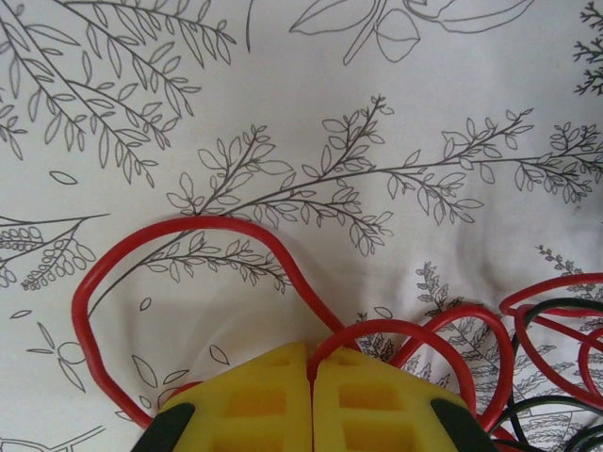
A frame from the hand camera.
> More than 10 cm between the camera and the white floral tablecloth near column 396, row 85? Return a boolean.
False
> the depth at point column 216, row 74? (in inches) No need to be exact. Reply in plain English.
From where the picture was taken, point column 216, row 74 is about 3 in away.
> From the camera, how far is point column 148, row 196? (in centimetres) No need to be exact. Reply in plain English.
Seen from the camera, point column 148, row 196 lies at a depth of 8 cm.
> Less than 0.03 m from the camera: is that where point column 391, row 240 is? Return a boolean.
False
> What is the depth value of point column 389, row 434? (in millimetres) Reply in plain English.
The estimated depth of point column 389, row 434 from the camera is 60 mm.
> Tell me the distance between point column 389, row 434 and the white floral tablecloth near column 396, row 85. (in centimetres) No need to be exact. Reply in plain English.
The direct distance between point column 389, row 434 and the white floral tablecloth near column 396, row 85 works out to 7 cm.
